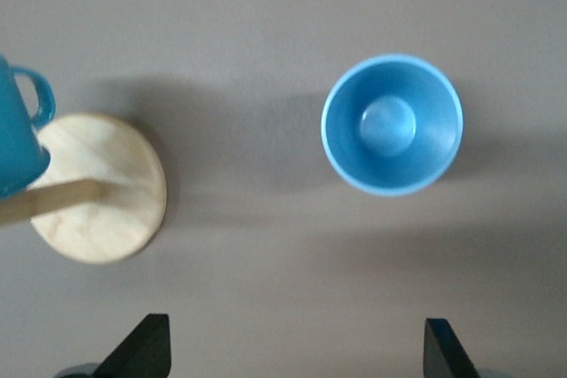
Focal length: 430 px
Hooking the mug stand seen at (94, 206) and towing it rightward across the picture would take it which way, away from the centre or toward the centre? toward the centre
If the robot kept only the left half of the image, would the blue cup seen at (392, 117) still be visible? no
